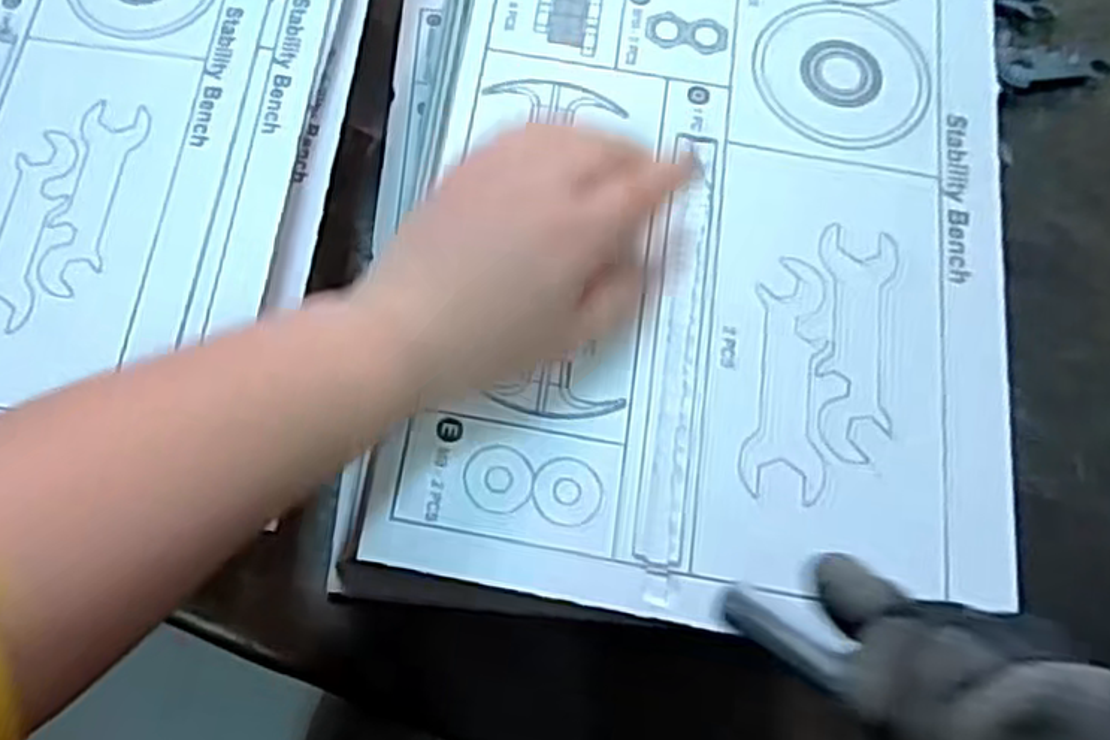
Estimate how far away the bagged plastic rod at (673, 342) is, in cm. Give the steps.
Endpoints: (693, 137), (652, 606)
Real size: about 17.7 cm
Size in pixels = sqrt((693 - 652)^2 + (606 - 137)^2) = 471 px
Focal length: about 980 px
Distance = focal length * real size / size in pixels = 980 * 17.7 / 471 = 36.8 cm
